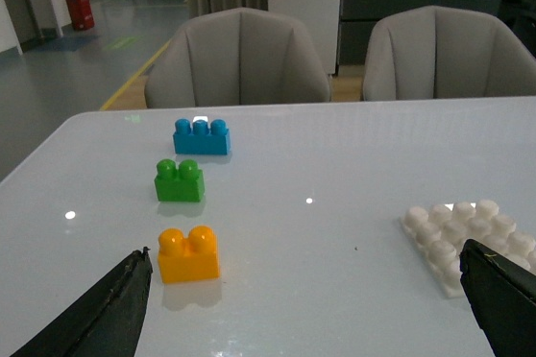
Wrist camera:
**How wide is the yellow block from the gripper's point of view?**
About 64 mm across.

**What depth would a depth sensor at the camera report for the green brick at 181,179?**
Around 534 mm.

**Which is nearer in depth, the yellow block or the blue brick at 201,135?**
The yellow block is nearer.

